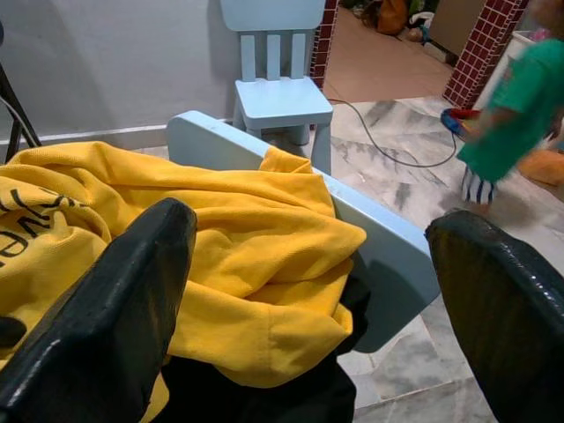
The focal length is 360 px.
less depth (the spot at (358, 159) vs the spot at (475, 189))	The spot at (475, 189)
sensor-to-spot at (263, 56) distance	123 cm
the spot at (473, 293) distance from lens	8 cm
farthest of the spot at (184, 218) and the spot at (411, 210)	The spot at (411, 210)
